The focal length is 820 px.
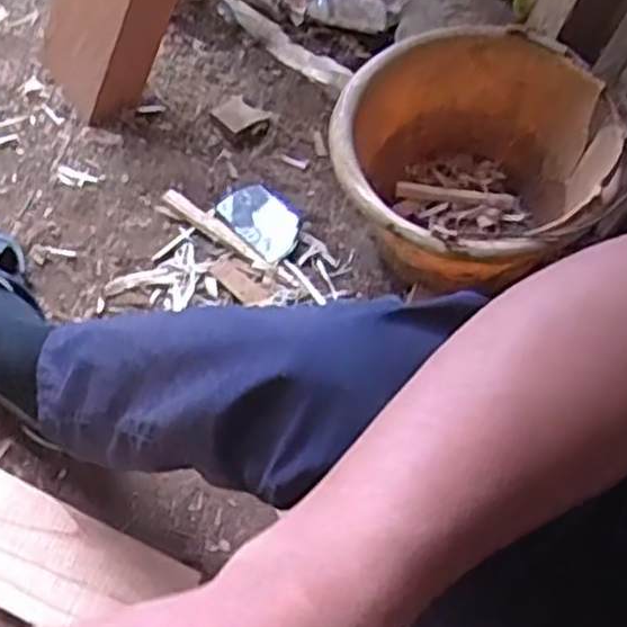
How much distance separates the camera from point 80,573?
63.7 cm

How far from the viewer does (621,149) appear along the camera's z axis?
2.547 feet

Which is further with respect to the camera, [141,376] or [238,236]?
[238,236]

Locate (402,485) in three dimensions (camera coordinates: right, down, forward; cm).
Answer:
(2.7, 5.4, 26.1)

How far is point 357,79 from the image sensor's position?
2.527ft

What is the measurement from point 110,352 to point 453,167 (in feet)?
1.582

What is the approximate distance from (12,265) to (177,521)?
307 mm

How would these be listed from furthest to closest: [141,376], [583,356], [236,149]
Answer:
[236,149], [141,376], [583,356]

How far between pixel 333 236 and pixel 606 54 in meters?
0.313

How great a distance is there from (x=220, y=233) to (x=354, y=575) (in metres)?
0.640

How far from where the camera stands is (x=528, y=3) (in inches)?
38.99

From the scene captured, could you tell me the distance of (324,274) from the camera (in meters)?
0.845

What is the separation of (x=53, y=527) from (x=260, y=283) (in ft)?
1.020

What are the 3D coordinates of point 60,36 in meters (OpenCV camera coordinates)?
(-0.281, -0.307, 0.886)

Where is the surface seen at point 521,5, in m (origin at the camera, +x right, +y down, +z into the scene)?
(0.243, -0.365, 1.000)

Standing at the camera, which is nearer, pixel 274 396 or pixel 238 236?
pixel 274 396

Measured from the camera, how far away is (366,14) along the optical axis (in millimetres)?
1057

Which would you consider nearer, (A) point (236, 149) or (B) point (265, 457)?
(B) point (265, 457)

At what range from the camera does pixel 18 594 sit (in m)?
0.617

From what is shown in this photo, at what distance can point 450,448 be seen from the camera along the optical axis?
10.73 inches

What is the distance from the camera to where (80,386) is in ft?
1.861

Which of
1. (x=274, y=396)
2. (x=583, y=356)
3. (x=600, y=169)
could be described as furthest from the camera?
(x=600, y=169)

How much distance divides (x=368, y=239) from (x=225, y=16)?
380 mm
